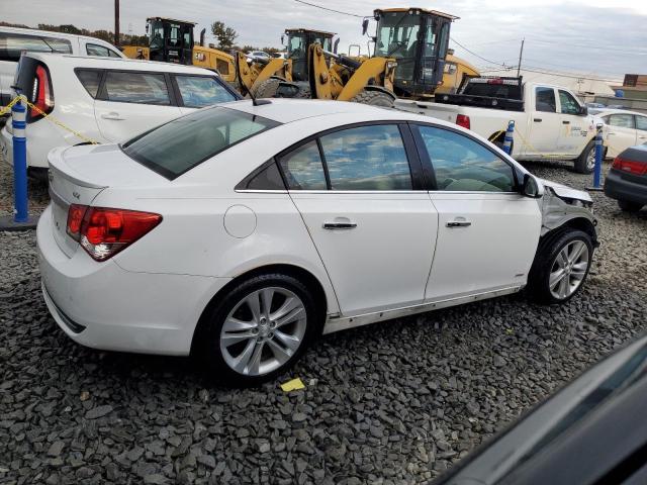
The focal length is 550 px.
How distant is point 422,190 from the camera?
3.46 m

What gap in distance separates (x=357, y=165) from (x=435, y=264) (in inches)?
32.4

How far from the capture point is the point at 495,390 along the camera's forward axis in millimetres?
3320

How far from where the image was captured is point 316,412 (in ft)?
9.67

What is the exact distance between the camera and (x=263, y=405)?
2.95 meters

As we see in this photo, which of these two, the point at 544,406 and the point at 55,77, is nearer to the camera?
the point at 544,406

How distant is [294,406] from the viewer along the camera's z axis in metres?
2.97

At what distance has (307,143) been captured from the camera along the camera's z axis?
3.12 metres

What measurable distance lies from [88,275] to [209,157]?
0.86 metres

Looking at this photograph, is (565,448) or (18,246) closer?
(565,448)

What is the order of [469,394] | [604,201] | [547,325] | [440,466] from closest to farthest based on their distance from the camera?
[440,466]
[469,394]
[547,325]
[604,201]

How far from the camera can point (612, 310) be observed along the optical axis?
4621 millimetres

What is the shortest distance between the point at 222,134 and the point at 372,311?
4.56 ft

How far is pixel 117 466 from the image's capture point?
2449 millimetres

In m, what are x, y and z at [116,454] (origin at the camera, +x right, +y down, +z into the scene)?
(-0.95, 0.97, 2.52)

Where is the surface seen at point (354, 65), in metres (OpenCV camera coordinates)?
(0.69, -3.99, 12.38)

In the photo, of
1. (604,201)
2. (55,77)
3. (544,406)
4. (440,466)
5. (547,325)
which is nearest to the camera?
(544,406)

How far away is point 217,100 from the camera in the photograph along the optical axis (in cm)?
723

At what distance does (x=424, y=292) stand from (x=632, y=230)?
209 inches

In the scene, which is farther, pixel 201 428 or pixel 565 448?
pixel 201 428

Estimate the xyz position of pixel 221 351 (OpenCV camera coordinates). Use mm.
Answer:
(-529, 565, 2863)

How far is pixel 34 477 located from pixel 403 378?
199cm

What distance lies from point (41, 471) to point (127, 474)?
0.36 m
